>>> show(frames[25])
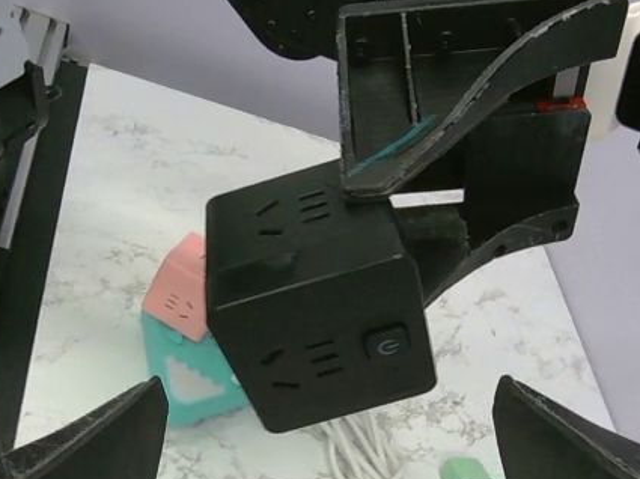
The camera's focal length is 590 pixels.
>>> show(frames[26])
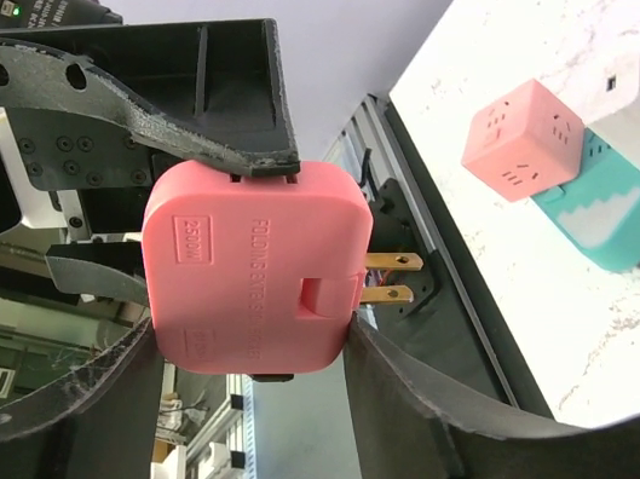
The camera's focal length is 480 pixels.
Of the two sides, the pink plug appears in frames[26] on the right.
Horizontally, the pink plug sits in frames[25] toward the left.
